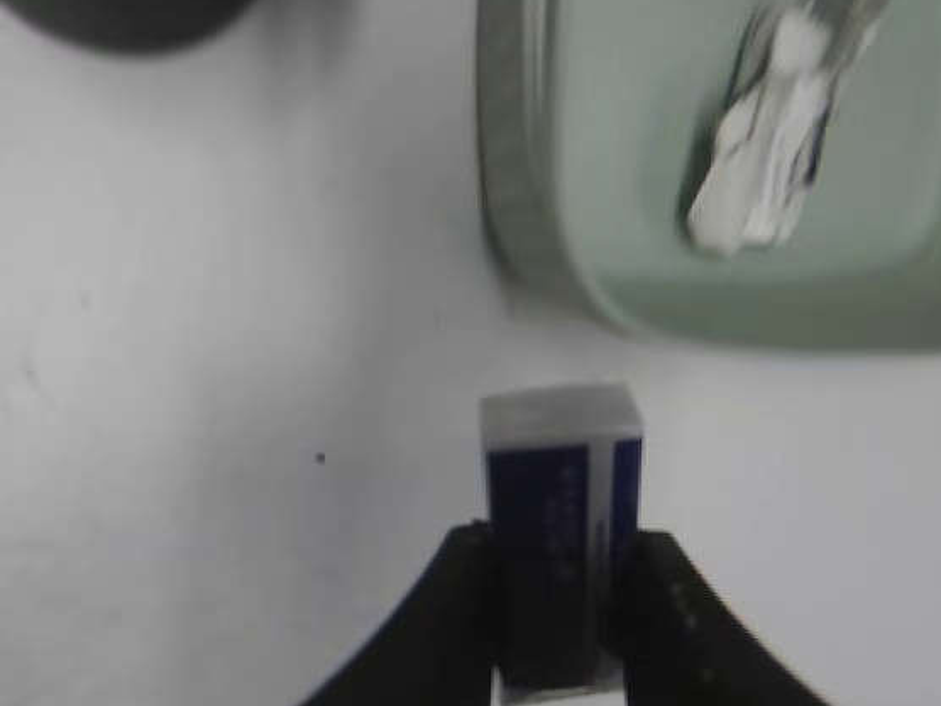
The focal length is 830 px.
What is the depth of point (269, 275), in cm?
23.3
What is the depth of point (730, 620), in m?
0.09
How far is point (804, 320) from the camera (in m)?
0.26
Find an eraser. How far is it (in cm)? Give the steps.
Position in the image: (559, 501)
Edge pixels: (499, 549), (629, 539)
Apparent size = sqrt((629 - 499)**2 + (549 - 539)**2) = 130 px
Actual size ~ 1.7 cm
Depth = focal length * actual size / apparent size = 830 * 1.7 / 130 = 10.9 cm
